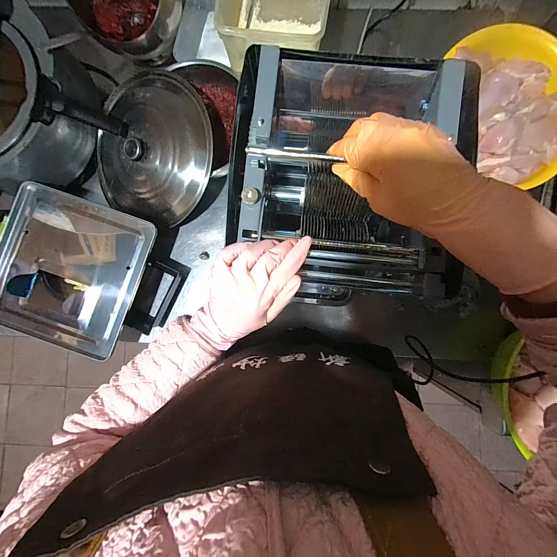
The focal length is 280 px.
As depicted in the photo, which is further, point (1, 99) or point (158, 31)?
point (158, 31)

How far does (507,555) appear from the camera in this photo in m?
0.124

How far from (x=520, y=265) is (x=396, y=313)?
0.427 m

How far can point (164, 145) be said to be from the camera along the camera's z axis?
546 millimetres

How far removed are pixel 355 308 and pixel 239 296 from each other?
0.388m

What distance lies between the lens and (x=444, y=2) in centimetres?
64.6

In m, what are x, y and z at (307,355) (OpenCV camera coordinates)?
(0.031, 0.083, 0.296)

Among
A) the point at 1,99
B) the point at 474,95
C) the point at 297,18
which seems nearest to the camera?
the point at 474,95

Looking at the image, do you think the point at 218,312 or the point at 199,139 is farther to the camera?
the point at 199,139

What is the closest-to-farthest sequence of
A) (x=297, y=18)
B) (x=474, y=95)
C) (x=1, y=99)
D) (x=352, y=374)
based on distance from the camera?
1. (x=352, y=374)
2. (x=474, y=95)
3. (x=1, y=99)
4. (x=297, y=18)

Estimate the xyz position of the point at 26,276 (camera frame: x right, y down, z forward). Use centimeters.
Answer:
(-48.7, -0.4, 53.2)

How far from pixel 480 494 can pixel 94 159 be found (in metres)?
0.805

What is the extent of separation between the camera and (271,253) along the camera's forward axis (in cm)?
29.9

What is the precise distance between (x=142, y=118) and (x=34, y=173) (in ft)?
0.774

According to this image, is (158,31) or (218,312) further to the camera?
(158,31)

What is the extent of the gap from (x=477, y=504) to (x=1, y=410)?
2083 millimetres

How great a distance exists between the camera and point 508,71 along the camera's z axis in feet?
1.790

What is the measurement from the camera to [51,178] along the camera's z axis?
21.91 inches

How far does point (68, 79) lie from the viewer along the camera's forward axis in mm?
526

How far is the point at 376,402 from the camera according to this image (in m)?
0.211

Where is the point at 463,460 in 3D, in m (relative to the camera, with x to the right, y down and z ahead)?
(0.109, 0.107, 0.162)

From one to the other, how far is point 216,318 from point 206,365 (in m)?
0.058

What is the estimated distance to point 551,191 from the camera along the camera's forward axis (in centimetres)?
61.3
